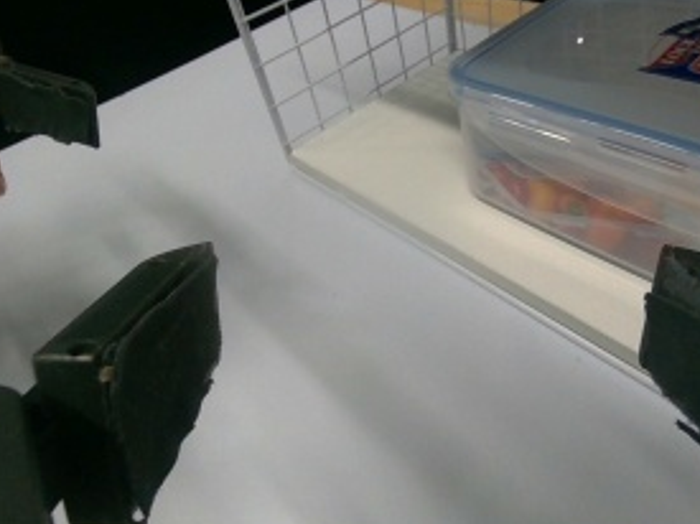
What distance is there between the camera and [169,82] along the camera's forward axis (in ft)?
1.64

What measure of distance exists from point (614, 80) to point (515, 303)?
9.8cm

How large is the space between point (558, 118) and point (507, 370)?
0.10 m

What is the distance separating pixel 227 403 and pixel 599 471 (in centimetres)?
14.7

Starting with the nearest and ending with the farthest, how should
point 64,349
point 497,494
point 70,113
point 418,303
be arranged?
1. point 64,349
2. point 497,494
3. point 70,113
4. point 418,303

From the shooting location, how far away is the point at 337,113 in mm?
358

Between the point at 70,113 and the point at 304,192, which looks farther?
the point at 304,192

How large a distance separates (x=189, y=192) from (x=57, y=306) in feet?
0.34

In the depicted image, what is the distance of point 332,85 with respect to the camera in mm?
427

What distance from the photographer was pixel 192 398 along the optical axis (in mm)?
83

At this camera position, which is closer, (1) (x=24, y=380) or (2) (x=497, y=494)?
(2) (x=497, y=494)

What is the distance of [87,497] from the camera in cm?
6.9

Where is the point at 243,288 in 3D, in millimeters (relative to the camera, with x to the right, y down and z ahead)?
(-54, 14, 287)

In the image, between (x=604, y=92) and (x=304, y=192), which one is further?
(x=304, y=192)

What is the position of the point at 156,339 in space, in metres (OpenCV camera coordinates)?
(-0.025, 0.010, 0.072)

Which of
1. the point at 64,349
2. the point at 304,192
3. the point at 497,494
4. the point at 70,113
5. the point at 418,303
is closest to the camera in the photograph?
the point at 64,349

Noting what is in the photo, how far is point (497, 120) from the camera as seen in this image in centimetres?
22.0

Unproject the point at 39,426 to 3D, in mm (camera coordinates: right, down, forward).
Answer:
(-36, 19, 65)

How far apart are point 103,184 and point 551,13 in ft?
1.01

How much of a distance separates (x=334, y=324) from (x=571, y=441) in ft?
0.37

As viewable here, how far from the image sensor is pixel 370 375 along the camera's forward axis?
0.761 ft

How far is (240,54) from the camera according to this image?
51.0cm

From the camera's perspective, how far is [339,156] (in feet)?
1.08
